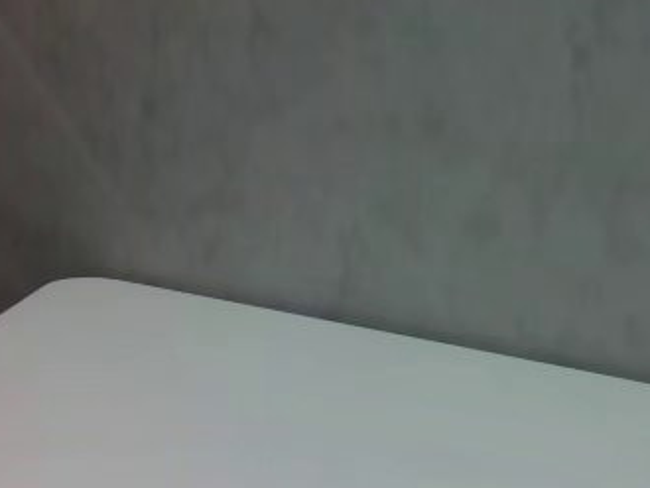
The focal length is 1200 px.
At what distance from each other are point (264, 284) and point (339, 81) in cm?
10.7

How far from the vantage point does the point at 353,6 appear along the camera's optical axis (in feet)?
1.725

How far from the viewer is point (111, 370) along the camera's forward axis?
0.493 m

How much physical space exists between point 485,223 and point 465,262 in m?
0.022

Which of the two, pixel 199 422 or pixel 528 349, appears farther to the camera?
pixel 528 349

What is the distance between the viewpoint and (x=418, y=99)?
53.3 centimetres

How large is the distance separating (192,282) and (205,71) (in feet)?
0.343

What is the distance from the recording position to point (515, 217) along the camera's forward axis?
54.2 cm

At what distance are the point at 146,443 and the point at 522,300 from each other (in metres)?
0.200

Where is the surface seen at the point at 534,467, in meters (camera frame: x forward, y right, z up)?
(0.457, 0.080, -0.086)

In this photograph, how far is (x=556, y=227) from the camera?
539 millimetres

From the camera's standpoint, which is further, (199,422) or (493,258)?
(493,258)

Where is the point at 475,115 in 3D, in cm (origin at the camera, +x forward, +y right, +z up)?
(53.0, 6.7, 5.8)

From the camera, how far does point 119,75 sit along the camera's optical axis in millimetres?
561

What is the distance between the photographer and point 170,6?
54.5 cm

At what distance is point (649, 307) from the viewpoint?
0.543m

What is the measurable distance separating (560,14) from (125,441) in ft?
0.822

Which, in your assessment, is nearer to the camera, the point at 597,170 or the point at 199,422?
the point at 199,422

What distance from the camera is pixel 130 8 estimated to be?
54.9 centimetres

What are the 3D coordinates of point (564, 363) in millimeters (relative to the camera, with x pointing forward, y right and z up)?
(561, 113, -56)

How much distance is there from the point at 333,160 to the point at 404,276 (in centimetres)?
6.5
